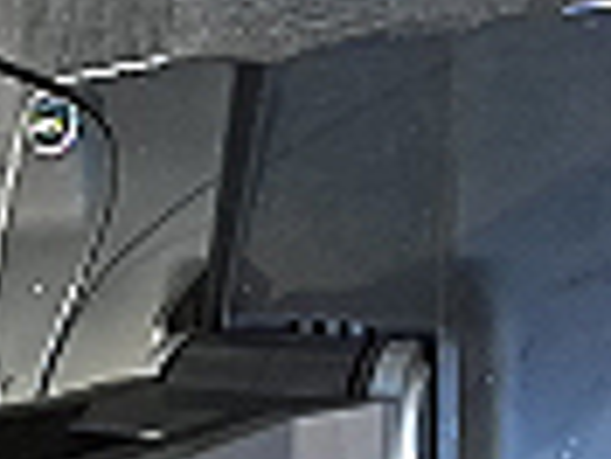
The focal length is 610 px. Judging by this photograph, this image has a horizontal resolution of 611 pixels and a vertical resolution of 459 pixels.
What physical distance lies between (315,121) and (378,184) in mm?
86

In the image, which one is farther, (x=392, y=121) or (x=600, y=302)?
(x=392, y=121)

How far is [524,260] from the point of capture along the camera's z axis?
1.265 feet

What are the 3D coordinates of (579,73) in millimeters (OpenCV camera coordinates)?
(188, -107, 402)

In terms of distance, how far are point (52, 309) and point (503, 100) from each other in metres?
0.399

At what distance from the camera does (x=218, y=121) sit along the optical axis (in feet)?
1.673

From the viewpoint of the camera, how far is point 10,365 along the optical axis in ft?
1.732

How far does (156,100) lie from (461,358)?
34.0 cm

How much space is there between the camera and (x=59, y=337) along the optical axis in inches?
20.22

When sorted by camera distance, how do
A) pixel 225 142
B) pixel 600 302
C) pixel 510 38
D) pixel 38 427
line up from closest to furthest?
pixel 38 427, pixel 600 302, pixel 510 38, pixel 225 142

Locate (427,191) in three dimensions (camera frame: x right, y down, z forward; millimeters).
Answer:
(93, -29, 456)

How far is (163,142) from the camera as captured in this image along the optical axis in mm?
526

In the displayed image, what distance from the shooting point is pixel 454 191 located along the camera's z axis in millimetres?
416

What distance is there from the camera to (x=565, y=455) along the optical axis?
0.347 metres

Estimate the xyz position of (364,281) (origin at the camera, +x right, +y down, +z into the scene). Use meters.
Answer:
(0.045, 0.039, 0.451)

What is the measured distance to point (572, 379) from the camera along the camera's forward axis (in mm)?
356

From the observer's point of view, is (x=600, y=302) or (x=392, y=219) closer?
(x=600, y=302)

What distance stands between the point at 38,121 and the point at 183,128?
149mm

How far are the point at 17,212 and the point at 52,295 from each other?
0.306 feet

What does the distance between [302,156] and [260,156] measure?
3.8cm

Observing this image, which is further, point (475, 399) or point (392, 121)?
point (392, 121)

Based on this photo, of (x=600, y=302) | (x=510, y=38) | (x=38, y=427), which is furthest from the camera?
(x=510, y=38)

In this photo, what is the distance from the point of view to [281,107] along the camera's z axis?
537 millimetres
